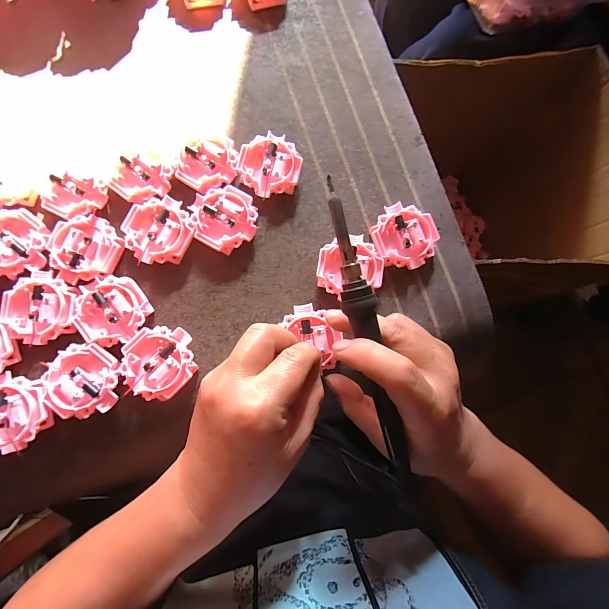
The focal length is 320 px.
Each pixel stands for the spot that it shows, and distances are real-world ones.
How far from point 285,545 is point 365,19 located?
49.2cm

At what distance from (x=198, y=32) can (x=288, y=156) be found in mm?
160

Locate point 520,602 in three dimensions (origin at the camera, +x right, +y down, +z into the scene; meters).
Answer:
(0.152, 0.210, 0.225)

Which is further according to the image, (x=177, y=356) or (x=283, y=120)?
(x=283, y=120)

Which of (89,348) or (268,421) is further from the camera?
(89,348)

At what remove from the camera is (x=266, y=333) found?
20.3 centimetres

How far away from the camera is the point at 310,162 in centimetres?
28.5

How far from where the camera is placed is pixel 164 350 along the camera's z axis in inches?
9.45

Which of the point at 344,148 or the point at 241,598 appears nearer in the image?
the point at 241,598

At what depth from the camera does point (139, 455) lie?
0.842 ft

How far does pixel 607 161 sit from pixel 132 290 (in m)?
0.734

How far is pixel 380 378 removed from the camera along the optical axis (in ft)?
0.586

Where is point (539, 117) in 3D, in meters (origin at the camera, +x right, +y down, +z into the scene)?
(0.488, -0.390, 0.664)

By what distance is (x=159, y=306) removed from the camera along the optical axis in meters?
0.259

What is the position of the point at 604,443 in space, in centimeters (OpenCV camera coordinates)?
(93.4, 43.3, 99.1)

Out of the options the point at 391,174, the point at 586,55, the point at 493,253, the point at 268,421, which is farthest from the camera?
the point at 493,253

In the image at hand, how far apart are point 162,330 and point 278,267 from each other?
4.09 inches

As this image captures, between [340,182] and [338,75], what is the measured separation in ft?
0.359

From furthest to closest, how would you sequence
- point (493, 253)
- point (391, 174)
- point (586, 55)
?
1. point (493, 253)
2. point (586, 55)
3. point (391, 174)

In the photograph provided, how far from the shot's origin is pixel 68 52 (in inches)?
11.63

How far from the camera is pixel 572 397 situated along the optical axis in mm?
1024

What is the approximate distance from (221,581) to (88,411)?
0.554ft

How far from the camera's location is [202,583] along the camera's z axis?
25.0cm
